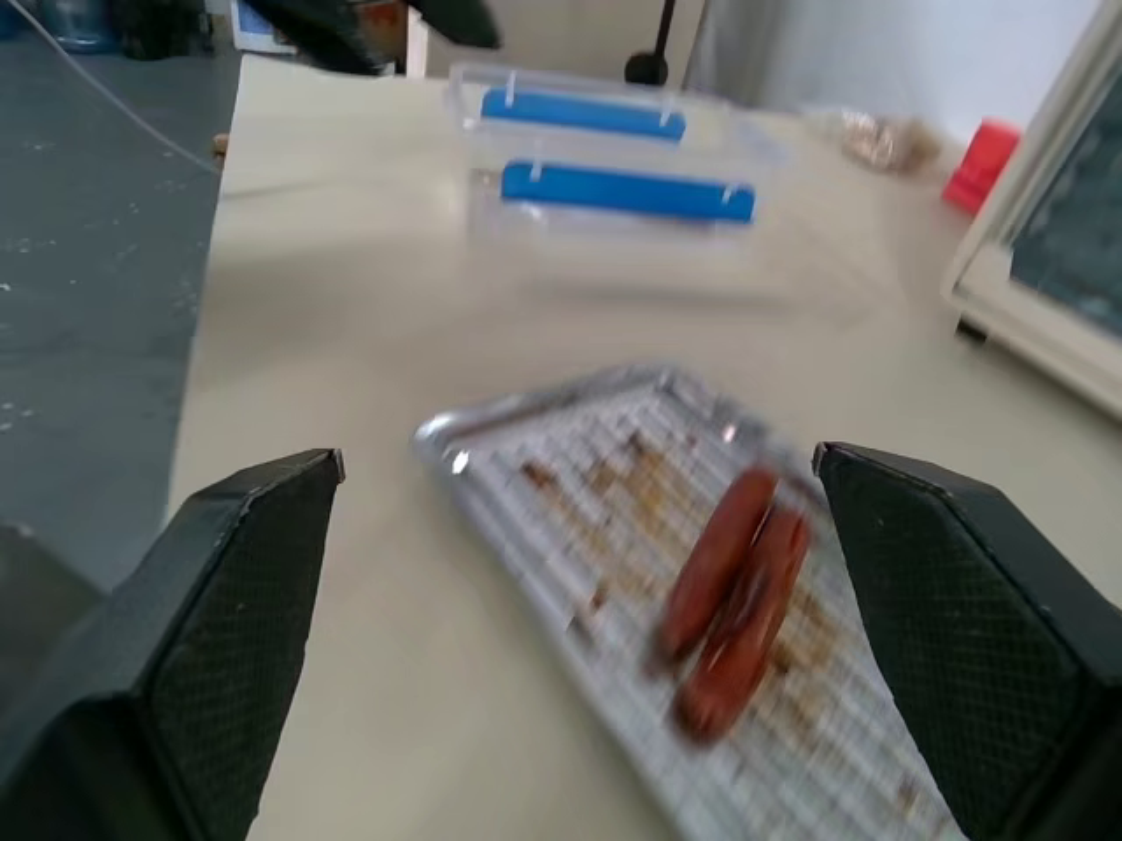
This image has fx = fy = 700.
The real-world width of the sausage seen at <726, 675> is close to 0.016 m.
